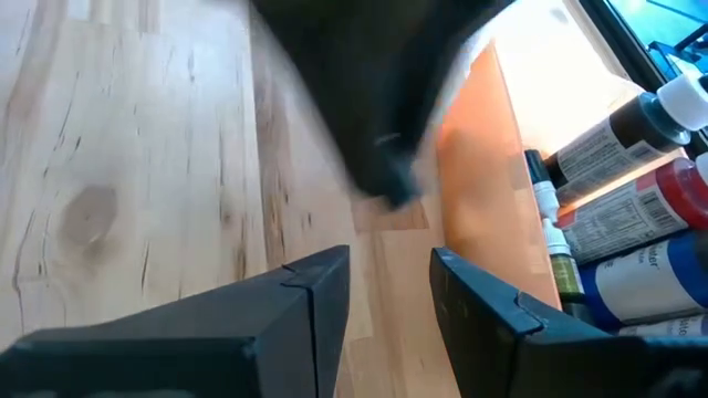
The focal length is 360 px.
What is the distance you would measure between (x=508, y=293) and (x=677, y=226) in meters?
0.126

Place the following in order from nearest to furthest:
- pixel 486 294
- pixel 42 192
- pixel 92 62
1. pixel 486 294
2. pixel 42 192
3. pixel 92 62

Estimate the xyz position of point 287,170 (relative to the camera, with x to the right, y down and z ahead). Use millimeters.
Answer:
(-37, -15, 183)

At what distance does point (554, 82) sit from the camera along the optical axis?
33.5cm

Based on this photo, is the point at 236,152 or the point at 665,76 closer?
the point at 236,152

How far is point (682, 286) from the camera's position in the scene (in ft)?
0.483

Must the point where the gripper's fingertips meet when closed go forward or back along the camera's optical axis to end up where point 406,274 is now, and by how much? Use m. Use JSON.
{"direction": "forward", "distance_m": 0.071}

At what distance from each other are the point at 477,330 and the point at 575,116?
1.034 feet

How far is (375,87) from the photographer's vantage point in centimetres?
9.9

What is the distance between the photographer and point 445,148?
20.6 cm

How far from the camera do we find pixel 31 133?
14.7 cm

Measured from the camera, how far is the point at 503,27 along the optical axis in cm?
35.0

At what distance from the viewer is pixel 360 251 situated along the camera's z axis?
0.578 feet

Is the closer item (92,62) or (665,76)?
(92,62)

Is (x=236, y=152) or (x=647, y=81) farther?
(x=647, y=81)

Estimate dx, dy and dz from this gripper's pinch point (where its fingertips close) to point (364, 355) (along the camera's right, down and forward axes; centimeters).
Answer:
(-0.9, 4.8, 4.4)

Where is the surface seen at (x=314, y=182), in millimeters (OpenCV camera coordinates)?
(-24, -9, 186)

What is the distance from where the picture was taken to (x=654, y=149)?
163 millimetres

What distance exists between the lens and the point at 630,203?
0.166 meters

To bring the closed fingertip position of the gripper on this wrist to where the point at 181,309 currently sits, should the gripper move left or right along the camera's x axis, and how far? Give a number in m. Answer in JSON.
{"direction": "left", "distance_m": 0.038}

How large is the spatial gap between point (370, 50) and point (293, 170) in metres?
0.103

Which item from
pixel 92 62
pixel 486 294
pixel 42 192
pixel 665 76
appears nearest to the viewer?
pixel 486 294

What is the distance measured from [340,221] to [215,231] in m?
0.059

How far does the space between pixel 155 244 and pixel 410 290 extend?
0.116 metres

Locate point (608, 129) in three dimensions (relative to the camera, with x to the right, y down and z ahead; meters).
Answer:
(0.125, -0.036, 0.179)

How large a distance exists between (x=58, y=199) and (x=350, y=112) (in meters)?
0.123

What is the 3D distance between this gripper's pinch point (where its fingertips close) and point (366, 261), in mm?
67
